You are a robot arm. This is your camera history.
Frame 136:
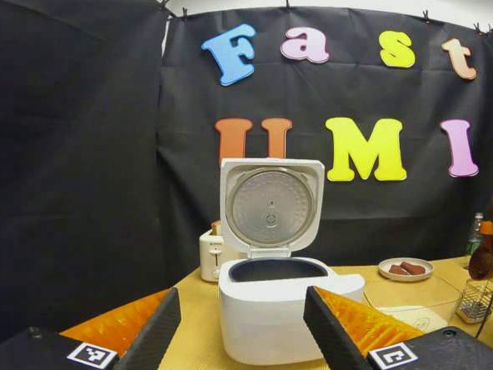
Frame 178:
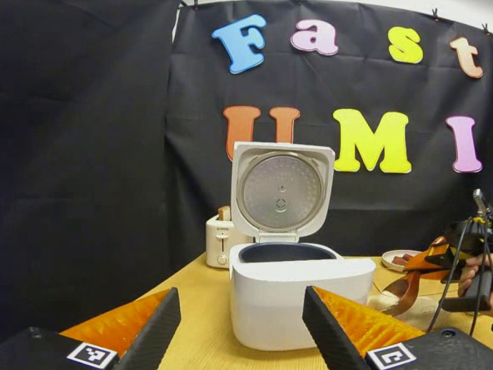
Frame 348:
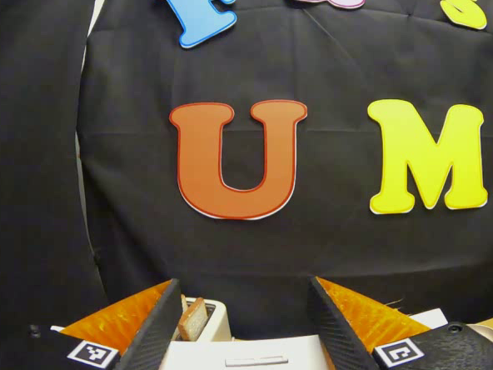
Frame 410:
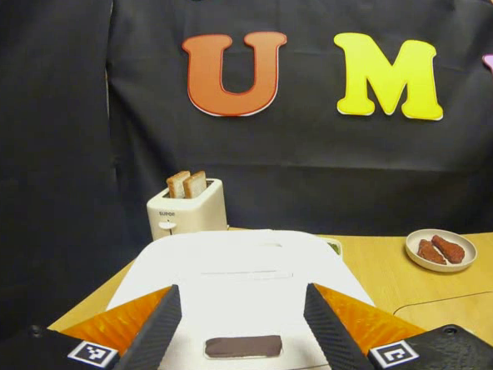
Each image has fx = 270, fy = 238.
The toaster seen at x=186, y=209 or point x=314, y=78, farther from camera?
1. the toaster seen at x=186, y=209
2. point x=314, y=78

2. point x=314, y=78

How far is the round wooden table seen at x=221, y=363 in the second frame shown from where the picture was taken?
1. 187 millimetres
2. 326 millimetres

2. 326 millimetres

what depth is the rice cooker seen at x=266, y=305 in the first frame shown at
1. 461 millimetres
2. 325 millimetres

2. 325 millimetres

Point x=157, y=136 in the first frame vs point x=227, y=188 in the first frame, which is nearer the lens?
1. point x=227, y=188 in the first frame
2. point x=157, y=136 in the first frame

1. point x=227, y=188 in the first frame

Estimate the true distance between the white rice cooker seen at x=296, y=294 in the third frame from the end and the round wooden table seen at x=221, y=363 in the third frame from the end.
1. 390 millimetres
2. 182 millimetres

2. 182 millimetres

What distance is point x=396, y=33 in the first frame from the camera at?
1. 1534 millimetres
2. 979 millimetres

2. 979 millimetres

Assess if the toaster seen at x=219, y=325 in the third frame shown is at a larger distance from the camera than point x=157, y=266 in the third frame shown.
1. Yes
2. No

2. No

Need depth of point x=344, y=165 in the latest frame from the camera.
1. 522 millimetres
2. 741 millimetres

2. 741 millimetres

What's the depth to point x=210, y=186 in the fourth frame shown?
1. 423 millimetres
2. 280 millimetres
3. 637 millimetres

3. 637 millimetres

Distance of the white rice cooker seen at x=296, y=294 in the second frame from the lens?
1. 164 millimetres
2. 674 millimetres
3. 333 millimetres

3. 333 millimetres

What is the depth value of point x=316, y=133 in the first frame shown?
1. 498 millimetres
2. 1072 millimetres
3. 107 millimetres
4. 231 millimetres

2. 1072 millimetres

